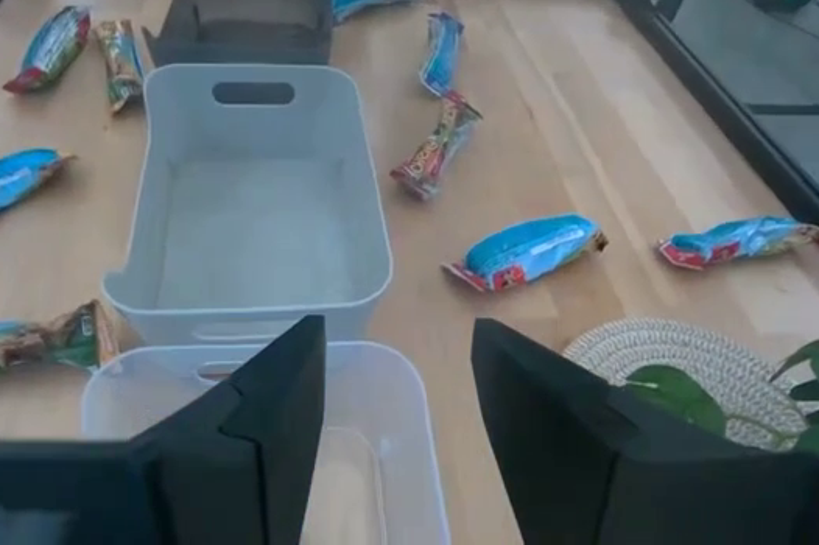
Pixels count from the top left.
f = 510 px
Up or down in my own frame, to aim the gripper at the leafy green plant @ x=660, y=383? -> It's down.
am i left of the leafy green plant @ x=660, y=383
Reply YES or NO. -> YES
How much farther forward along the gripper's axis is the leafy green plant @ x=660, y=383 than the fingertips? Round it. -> I'd say 11 centimeters.
